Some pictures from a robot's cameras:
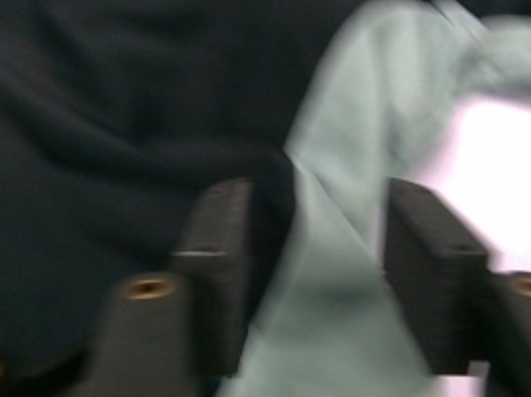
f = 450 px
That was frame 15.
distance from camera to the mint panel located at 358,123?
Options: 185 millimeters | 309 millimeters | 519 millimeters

185 millimeters

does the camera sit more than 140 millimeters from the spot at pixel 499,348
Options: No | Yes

No

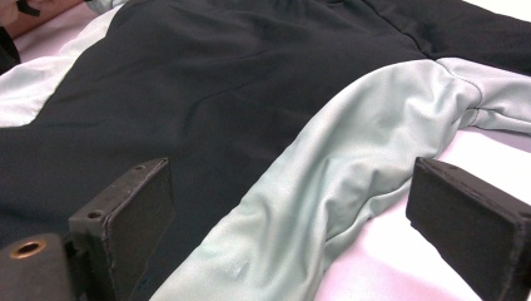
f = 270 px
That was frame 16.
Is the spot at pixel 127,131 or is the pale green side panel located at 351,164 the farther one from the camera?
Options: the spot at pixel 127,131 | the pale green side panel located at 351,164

the spot at pixel 127,131

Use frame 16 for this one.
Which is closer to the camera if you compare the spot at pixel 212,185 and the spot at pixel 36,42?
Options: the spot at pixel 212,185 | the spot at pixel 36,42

the spot at pixel 212,185

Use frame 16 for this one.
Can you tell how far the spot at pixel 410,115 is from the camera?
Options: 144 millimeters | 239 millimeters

144 millimeters

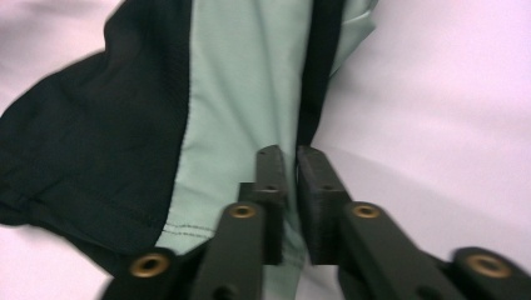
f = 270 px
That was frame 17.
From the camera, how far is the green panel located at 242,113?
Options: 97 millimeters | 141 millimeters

141 millimeters

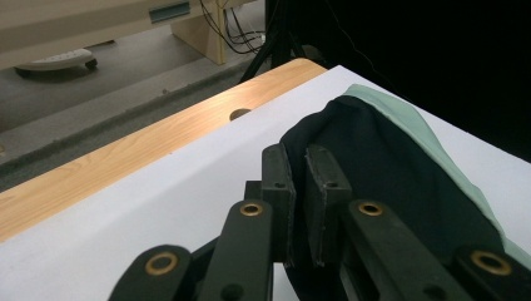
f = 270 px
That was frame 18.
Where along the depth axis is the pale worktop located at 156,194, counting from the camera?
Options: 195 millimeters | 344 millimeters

344 millimeters

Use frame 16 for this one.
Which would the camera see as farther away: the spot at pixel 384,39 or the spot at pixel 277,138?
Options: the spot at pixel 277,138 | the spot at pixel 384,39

the spot at pixel 384,39

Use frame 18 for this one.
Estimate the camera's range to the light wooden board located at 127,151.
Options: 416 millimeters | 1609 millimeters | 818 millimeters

416 millimeters

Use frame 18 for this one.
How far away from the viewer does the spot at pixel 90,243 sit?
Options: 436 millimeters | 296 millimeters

296 millimeters

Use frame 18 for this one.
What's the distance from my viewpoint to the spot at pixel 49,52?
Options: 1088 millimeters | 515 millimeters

1088 millimeters

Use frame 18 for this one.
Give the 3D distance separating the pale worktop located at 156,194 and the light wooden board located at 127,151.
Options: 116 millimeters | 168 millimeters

116 millimeters

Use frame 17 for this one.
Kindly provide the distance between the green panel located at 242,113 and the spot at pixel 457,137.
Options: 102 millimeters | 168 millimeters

102 millimeters

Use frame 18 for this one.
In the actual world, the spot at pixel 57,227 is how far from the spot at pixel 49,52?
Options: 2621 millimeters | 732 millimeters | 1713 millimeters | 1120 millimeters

1120 millimeters

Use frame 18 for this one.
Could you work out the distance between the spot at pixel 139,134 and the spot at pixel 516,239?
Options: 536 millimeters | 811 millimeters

536 millimeters

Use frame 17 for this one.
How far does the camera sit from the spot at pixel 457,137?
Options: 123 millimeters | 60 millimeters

123 millimeters

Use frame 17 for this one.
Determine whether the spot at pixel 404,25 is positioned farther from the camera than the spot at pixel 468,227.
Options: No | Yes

Yes

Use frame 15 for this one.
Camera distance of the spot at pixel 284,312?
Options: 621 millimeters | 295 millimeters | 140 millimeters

140 millimeters

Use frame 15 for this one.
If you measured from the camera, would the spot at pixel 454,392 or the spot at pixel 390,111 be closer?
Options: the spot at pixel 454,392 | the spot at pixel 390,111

the spot at pixel 454,392

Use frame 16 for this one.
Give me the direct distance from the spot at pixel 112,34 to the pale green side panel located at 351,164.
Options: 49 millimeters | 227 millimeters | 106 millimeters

227 millimeters

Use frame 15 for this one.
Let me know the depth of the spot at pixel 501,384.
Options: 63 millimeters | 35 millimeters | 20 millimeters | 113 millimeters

63 millimeters

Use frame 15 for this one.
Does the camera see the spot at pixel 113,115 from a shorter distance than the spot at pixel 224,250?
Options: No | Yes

No

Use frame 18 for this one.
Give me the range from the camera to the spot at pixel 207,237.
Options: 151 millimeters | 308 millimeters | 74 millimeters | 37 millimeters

308 millimeters

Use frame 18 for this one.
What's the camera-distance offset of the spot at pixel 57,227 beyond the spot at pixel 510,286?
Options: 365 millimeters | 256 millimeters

256 millimeters

